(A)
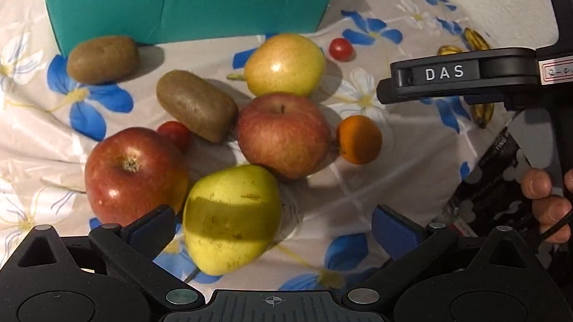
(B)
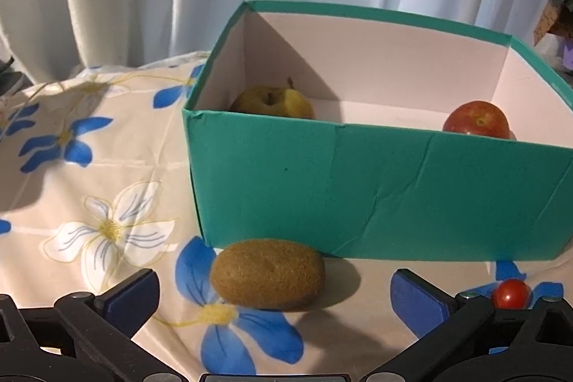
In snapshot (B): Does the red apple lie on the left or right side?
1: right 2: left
1
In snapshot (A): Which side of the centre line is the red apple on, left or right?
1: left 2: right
1
